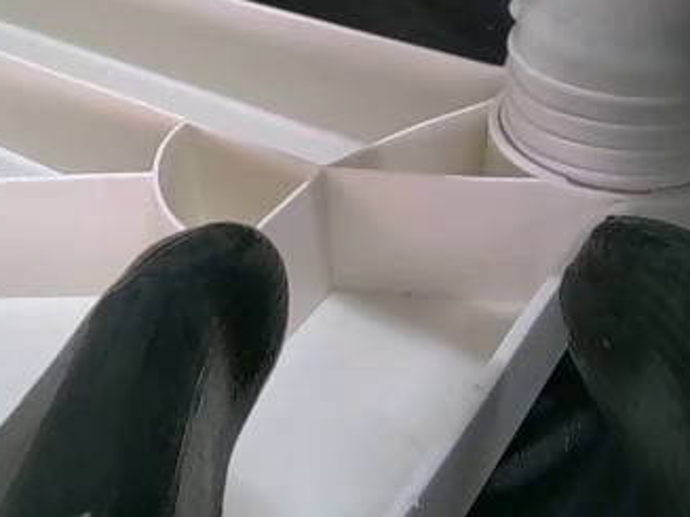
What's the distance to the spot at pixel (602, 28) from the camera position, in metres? 0.150 m, roughly.
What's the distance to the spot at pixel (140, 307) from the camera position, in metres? 0.075 m, roughly.
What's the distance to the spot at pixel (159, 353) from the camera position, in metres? 0.069 m, roughly.
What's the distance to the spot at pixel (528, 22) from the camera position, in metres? 0.165 m, roughly.
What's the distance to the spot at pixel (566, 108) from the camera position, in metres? 0.162 m, roughly.
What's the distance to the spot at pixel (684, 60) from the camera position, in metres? 0.150 m, roughly.
